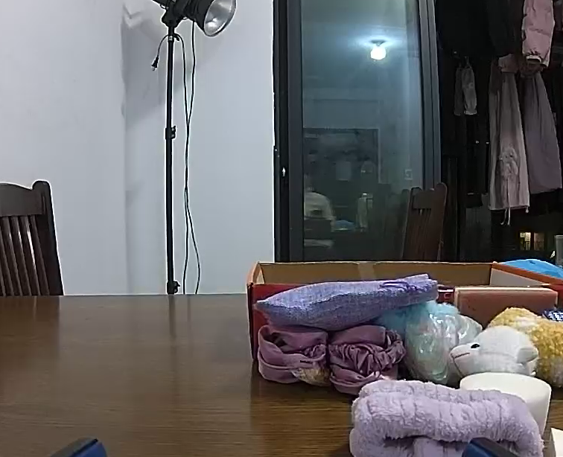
3D distance between point (x=514, y=356) and point (x=121, y=38):
6.7ft
3D distance between point (x=465, y=428) and point (x=231, y=442):
0.5ft
3D distance between point (x=395, y=167) and point (x=252, y=45):
2.5ft
camera distance point (x=395, y=167) minus point (x=465, y=428):
6.7ft
point (x=121, y=38) range from camera:
6.7ft
